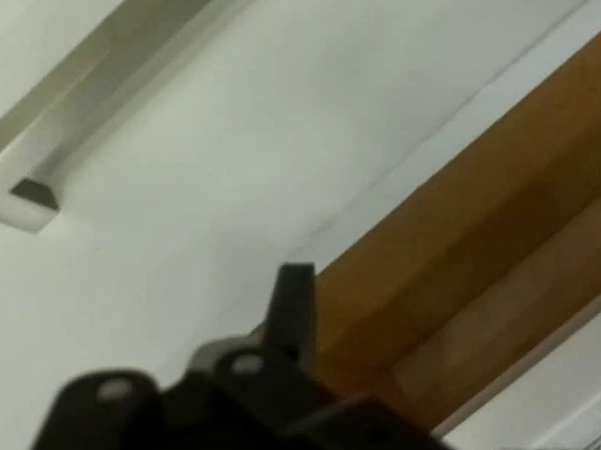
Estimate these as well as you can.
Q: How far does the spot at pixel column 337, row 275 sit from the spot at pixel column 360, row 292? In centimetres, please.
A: 4.2 cm.
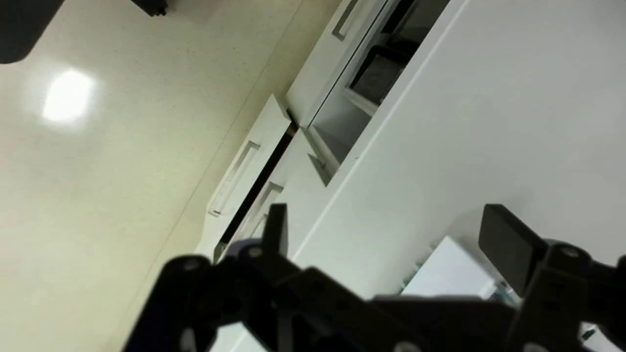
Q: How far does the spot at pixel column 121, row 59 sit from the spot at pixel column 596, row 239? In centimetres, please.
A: 137.0 cm.
